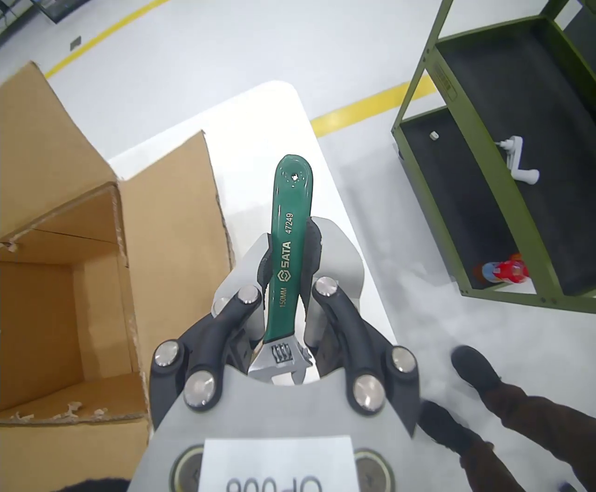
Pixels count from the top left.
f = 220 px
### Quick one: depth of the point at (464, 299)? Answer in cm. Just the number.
78.6

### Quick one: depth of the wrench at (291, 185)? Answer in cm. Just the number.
12.5

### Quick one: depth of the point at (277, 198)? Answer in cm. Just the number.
12.6

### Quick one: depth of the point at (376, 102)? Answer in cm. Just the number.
100.0

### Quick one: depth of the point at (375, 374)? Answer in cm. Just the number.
6.2

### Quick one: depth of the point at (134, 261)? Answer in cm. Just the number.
21.2

